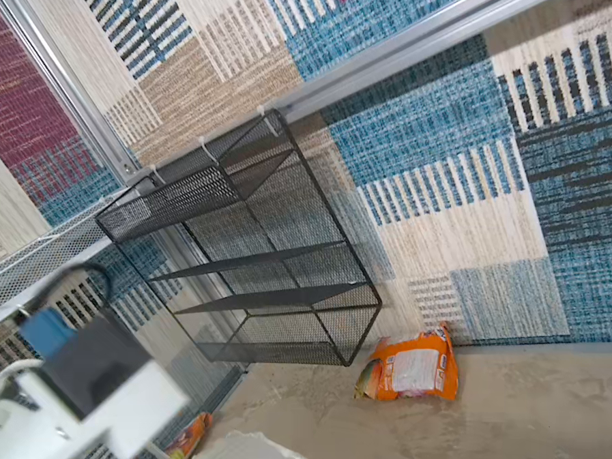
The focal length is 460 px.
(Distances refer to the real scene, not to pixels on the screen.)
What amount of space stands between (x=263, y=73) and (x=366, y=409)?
17.51 inches

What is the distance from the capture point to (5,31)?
793 mm

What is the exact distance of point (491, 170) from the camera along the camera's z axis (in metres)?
0.53

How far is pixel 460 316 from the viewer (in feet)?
2.13

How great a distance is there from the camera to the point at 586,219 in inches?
19.64

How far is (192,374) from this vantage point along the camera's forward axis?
0.90m

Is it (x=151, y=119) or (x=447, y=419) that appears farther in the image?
(x=151, y=119)

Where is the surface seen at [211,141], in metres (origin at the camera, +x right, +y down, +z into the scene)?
(-0.130, -0.109, 0.671)

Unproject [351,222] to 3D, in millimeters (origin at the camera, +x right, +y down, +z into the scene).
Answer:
(68, -5, 678)

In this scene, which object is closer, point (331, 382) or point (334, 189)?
point (334, 189)

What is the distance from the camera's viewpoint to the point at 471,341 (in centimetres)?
65.7

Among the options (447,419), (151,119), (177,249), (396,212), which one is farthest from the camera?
(177,249)

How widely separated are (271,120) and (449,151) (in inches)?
8.58

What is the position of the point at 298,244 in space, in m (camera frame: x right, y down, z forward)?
(-0.011, 0.027, 0.744)

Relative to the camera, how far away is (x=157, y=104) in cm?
75.5

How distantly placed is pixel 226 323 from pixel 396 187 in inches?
17.97

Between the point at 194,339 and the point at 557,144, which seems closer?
the point at 557,144

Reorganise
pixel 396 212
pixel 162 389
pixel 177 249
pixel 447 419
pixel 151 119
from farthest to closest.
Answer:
pixel 177 249, pixel 151 119, pixel 396 212, pixel 447 419, pixel 162 389

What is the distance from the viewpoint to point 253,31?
0.60 m

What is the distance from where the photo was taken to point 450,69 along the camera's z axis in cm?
50.5

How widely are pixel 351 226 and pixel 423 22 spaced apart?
0.30m

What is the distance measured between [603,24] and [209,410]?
0.84 meters

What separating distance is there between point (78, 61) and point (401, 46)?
570mm
